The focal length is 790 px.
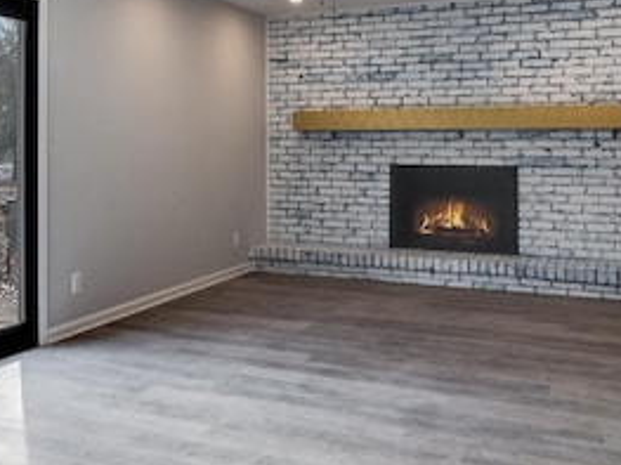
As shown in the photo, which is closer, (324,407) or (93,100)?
(324,407)

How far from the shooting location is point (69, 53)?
485 centimetres

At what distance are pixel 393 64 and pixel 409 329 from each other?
9.64ft

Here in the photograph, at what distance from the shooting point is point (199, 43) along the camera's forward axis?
21.3 feet

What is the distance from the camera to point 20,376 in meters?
4.14

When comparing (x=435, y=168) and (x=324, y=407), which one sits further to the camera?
(x=435, y=168)

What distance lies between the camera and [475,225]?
24.4ft

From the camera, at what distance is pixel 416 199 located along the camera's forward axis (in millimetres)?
7588

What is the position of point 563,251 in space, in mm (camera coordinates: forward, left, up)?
(7224, -2122, -127)

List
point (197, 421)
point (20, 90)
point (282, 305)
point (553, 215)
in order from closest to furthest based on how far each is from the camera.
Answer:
1. point (197, 421)
2. point (20, 90)
3. point (282, 305)
4. point (553, 215)

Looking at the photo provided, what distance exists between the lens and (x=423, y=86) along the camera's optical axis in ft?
24.3

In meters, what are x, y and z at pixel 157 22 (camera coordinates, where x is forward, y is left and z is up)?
(5.82, 1.18, 1.62)

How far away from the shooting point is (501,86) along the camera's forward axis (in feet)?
23.5

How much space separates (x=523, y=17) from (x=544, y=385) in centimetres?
384

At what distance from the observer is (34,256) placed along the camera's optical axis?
185 inches

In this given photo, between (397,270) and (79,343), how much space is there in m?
3.28

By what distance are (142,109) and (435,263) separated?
2957 millimetres

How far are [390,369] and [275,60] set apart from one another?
163 inches

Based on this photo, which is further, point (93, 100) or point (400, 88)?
point (400, 88)

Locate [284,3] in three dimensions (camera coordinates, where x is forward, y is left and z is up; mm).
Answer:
(7013, 242, 2088)

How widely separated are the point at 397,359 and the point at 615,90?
3527 mm

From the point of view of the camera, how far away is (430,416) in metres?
3.83

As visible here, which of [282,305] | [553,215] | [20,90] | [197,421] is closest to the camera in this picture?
[197,421]
